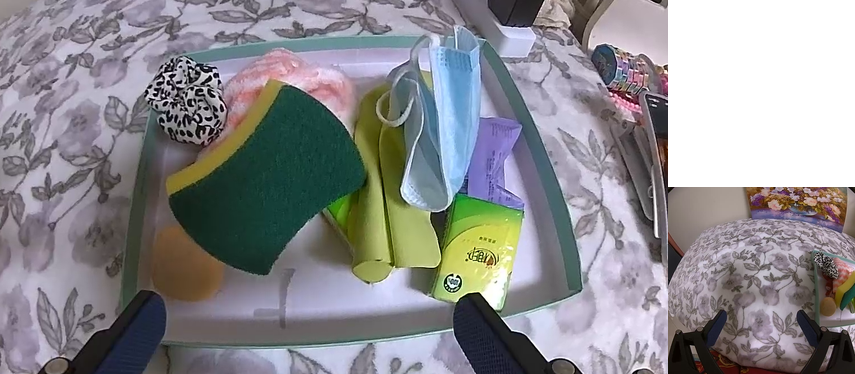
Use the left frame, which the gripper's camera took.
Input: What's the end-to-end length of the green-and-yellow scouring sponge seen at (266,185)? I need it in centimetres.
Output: 9.9
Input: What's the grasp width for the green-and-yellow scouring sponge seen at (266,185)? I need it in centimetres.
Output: 6.4
